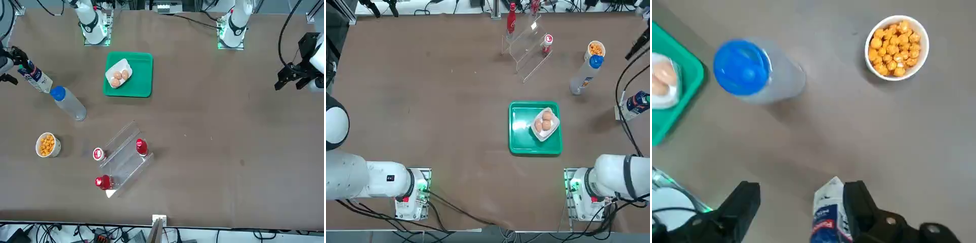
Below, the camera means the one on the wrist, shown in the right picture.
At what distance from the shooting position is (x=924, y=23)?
41.4cm

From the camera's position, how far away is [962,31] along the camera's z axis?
41.0 cm

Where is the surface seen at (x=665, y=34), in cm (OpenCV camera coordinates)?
(-34.6, -20.6, 44.7)

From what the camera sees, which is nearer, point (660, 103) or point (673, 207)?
point (660, 103)

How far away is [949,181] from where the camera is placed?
0.471 metres

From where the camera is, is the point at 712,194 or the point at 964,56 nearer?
the point at 964,56

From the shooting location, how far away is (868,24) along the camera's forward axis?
0.423 m

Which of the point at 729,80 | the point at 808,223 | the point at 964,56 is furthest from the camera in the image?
the point at 808,223

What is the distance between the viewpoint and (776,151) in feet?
1.621

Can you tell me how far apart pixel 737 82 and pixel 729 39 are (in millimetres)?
302

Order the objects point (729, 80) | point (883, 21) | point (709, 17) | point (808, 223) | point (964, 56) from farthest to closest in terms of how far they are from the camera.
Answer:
point (808, 223) → point (709, 17) → point (964, 56) → point (883, 21) → point (729, 80)

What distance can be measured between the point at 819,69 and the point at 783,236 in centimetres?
45.4

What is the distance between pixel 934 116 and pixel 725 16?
0.531 m

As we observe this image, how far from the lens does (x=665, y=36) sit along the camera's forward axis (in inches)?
17.63

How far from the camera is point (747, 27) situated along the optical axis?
0.446 metres

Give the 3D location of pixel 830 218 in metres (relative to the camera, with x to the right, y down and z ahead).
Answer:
(0.027, 0.169, 0.346)

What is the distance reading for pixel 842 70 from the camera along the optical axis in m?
0.446

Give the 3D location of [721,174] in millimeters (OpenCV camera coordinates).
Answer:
(-250, 134, 519)

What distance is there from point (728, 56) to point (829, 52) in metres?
0.272

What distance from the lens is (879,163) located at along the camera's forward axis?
18.80 inches

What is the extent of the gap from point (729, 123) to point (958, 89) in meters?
0.544

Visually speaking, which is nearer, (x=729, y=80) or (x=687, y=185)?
(x=729, y=80)

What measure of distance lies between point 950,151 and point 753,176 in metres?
0.492
